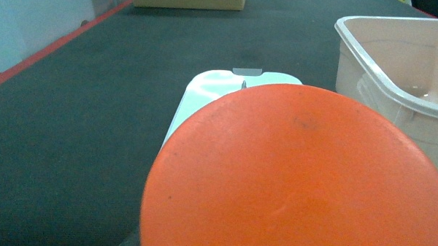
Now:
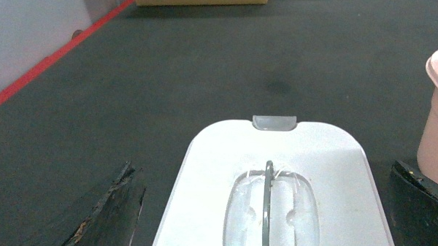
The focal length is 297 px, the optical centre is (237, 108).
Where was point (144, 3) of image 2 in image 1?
[140, 5]
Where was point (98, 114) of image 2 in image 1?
[116, 69]
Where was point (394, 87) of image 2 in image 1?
[331, 60]
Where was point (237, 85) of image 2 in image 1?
[220, 56]
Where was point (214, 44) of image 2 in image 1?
[202, 33]
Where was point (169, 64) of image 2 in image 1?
[167, 43]
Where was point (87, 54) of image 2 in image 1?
[98, 36]
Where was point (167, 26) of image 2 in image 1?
[162, 21]
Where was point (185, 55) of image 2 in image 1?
[179, 39]
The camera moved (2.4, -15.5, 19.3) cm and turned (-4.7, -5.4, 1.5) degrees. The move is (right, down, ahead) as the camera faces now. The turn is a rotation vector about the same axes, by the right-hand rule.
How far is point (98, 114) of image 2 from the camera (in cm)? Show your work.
Match in image 1: (116, 69)
Lens distortion: small
Corrected for the turn = (116, 69) rotated by (4.7, 5.4, -1.5) degrees = (145, 48)
Disparity in y = 48 - 114 = -66 px
Pixels from centre = 48 - 108 = -60 px
Depth = (focal length × move down - pixels from centre × move ahead) / disparity = (297 × (-15.5) - (-60) × 19.3) / (-66) = (-4603.5 - (-1158)) / (-66) = -3445.5 / (-66) = 52.2 cm
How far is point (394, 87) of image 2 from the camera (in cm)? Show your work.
Match in image 1: (331, 60)
Lens distortion: small
Corrected for the turn = (331, 60) rotated by (4.7, 5.4, -1.5) degrees = (363, 29)
Disparity in y = 29 - 87 = -58 px
Pixels from centre = 29 - 108 = -79 px
Depth = (focal length × move down - pixels from centre × move ahead) / disparity = (297 × (-15.5) - (-79) × 19.3) / (-58) = (-4603.5 - (-1524.7)) / (-58) = -3078.8 / (-58) = 53.1 cm
